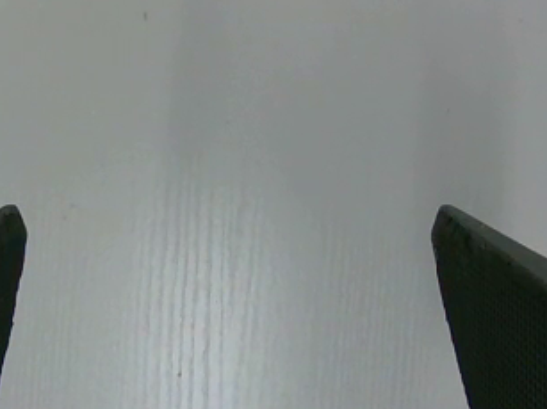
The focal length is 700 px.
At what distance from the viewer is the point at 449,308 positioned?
14.4cm

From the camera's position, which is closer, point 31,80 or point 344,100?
point 344,100

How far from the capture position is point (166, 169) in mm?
340

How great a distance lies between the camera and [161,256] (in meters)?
0.337

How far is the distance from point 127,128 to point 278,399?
0.483 ft

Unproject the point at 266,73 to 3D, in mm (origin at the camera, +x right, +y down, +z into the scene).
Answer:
(-4, -63, 330)

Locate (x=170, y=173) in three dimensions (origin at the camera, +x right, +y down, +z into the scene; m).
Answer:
(-0.051, -0.016, 0.339)

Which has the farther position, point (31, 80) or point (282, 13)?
point (31, 80)

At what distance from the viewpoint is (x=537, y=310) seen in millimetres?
102

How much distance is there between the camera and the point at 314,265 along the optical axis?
1.049 ft

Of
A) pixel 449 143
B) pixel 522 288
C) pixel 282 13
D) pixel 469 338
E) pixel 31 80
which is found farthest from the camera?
pixel 31 80

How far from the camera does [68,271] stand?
1.145 ft

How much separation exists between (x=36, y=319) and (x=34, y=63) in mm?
134

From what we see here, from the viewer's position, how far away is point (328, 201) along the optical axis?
32.0cm

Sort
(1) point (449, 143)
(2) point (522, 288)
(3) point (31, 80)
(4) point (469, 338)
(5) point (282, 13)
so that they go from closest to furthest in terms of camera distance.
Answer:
(2) point (522, 288)
(4) point (469, 338)
(1) point (449, 143)
(5) point (282, 13)
(3) point (31, 80)

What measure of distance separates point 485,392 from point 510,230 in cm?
18.9

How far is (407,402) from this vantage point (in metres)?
0.308

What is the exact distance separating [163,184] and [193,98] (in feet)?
0.146

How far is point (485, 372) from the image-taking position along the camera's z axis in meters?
0.124

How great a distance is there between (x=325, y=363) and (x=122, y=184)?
12.9cm

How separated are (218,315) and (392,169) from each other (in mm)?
104

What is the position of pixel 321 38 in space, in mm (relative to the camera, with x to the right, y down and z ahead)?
(23, -79, 324)

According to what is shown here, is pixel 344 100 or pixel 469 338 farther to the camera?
pixel 344 100
